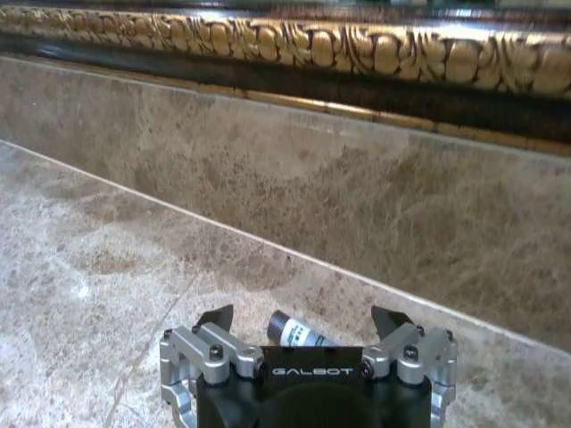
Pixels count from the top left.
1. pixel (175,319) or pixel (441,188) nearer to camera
Pixel (441,188).
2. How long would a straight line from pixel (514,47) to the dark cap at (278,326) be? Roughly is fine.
It's about 20 cm.
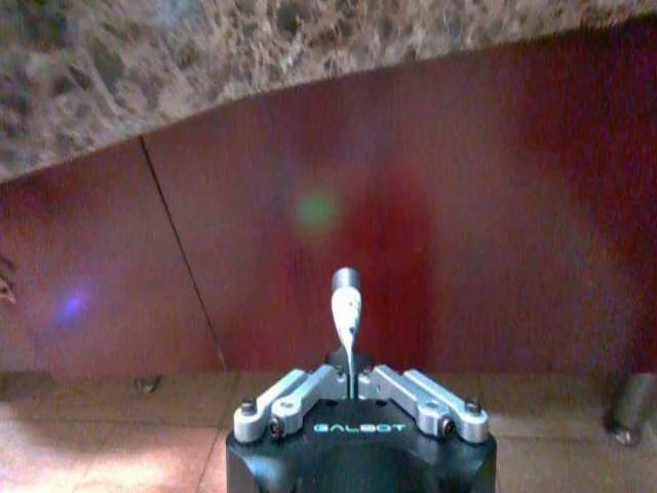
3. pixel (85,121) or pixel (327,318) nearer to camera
Pixel (85,121).
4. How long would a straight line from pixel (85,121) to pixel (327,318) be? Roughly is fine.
It's about 36 cm.
